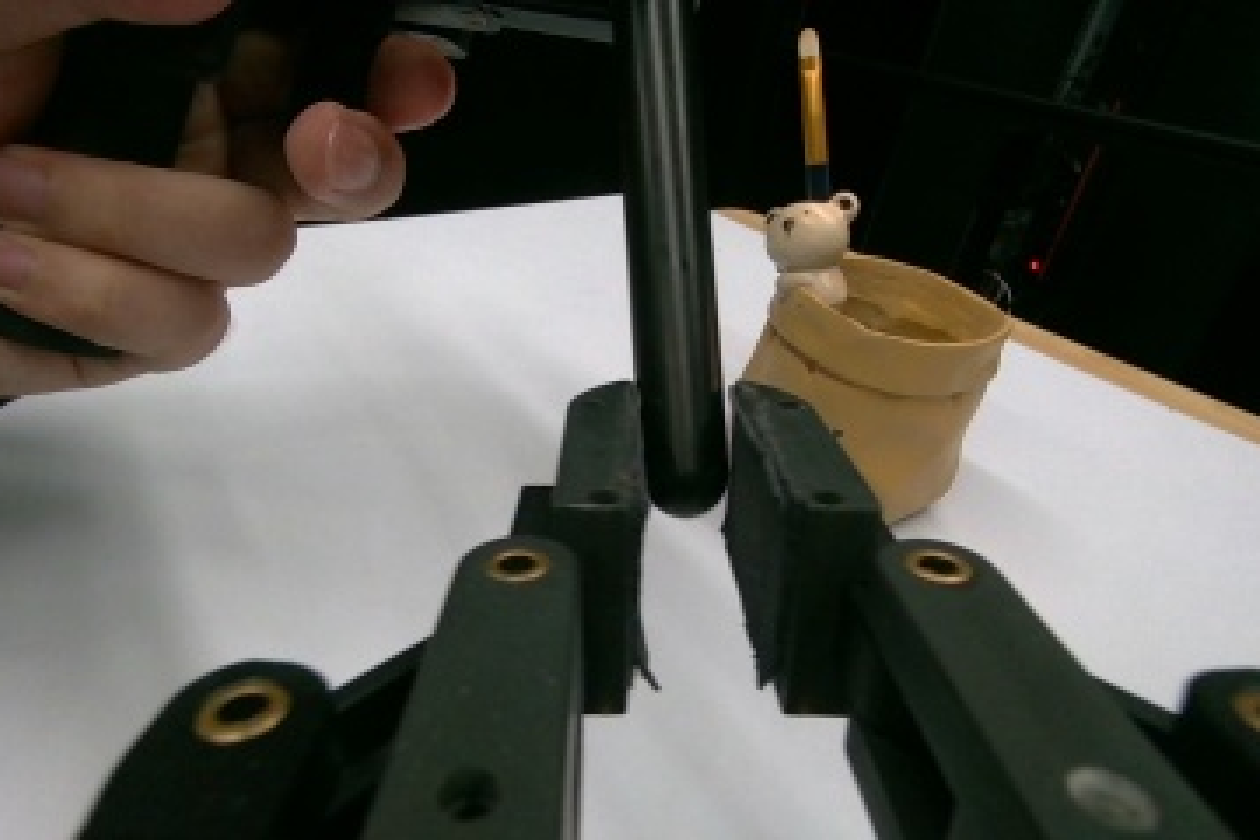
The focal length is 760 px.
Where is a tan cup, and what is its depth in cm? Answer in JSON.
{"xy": [890, 358], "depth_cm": 23.1}
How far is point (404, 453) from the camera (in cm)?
28.0
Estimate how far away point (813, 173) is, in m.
0.264
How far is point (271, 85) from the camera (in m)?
0.156
